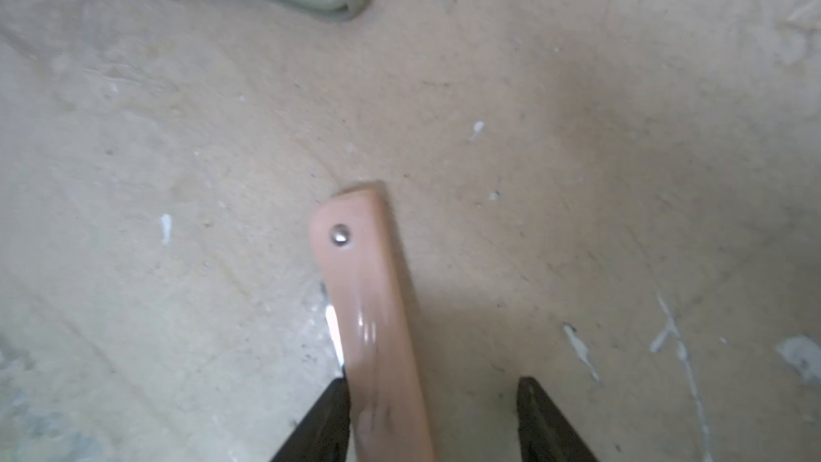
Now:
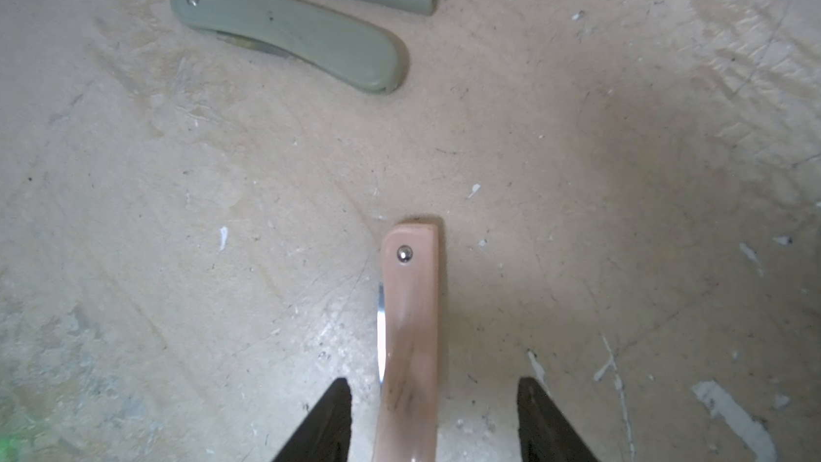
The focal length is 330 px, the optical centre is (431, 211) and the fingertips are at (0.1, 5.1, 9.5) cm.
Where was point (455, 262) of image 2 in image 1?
[461, 224]
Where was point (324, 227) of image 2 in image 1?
[290, 200]
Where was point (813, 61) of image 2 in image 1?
out of view
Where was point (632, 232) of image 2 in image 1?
[686, 160]
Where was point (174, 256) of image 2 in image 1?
[108, 258]
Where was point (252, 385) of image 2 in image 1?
[224, 405]
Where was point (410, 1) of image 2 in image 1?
out of view
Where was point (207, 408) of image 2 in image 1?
[173, 439]
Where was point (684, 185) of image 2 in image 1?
[749, 91]
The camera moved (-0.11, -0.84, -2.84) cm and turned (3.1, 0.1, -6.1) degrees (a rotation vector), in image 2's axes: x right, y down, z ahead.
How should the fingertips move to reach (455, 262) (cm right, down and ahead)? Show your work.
Match in image 1: (461, 224)
Lens distortion: small, but non-square pixels can throw off triangulation
Estimated depth ≈ 12.8 cm
Right of the camera ≈ 0.9 cm
Down from the camera ≈ 1.8 cm
Offset = (right, down, depth) - fingertips = (0.9, 1.8, 12.8) - (0.1, 5.1, 9.5) = (0.8, -3.3, 3.3) cm
Between the fingers? no
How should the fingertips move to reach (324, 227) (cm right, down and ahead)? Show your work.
Match in image 1: (290, 200)
Lens distortion: small
With the camera's turn undone = (290, 200) rotated by (-3.1, -0.1, 6.1) degrees = (291, 203)
Shift in x = 291 - 324 = -33 px
Pixels from centre = 291 - 431 = -140 px
Depth = (focal length * move right - pixels from centre * move ahead) / shift = (330 * (-0.11) - (-140) * (-2.84)) / (-33) = (-36.3 - 397.6) / (-33) = -433.9 / (-33) = 13.1 cm
Right of the camera = (x - centre x) * depth / focal length = (324 - 431) * 13.1 / 330 = -4.2 cm
Down from the camera = (y - centre y) * depth / focal length = (227 - 211) * 13.1 / 330 = 0.6 cm
Offset = (right, down, depth) - fingertips = (-4.2, 0.6, 13.1) - (0.1, 5.1, 9.5) = (-4.3, -4.5, 3.6) cm
Between the fingers? no
